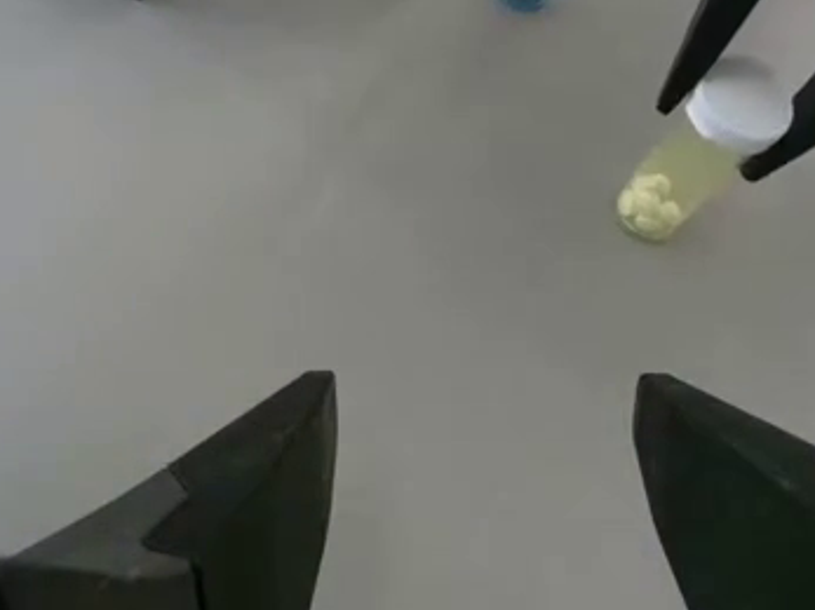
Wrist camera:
The small yellow-green medicine bottle located at x=689, y=174: still ahead of the fingertips after they advance 0.08 m in the direction they face? (Y/N)

Y

Could you tell me how far to the left or right the small yellow-green medicine bottle located at x=689, y=174 is from the fingers? Answer in meters. A rough figure will do. Answer in a sentence.

The side offset from the fingertips to the small yellow-green medicine bottle located at x=689, y=174 works out to 0.07 m right.

